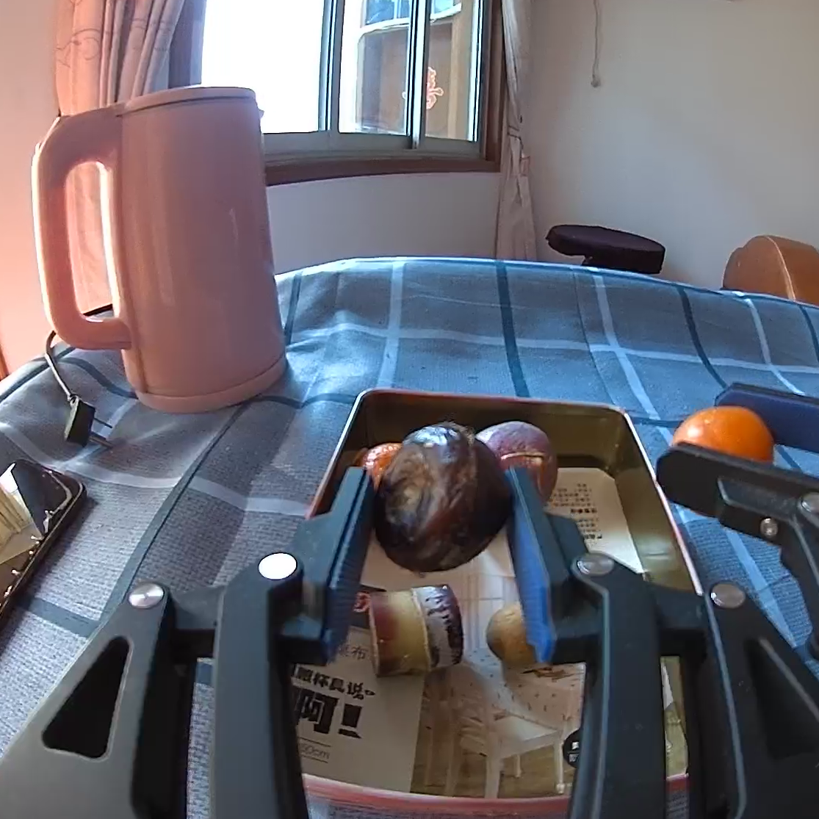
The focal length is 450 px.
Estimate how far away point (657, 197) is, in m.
2.176
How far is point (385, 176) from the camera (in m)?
1.543
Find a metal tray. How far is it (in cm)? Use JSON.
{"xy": [633, 447], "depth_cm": 21.6}
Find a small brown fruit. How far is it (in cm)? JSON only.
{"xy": [509, 632], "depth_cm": 14.2}
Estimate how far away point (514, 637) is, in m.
0.141
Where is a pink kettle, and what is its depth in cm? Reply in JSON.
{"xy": [184, 261], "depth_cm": 26.5}
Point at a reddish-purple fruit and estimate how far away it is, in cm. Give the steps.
Position in the image: (523, 452)
Edges: (491, 426), (556, 474)
Size in pixels = √((556 - 491)² + (474 - 426)²) = 81 px
Actual size ≈ 3.9 cm
Depth = focal length · actual size / size in pixels = 450 · 3.9 / 81 = 21.7 cm
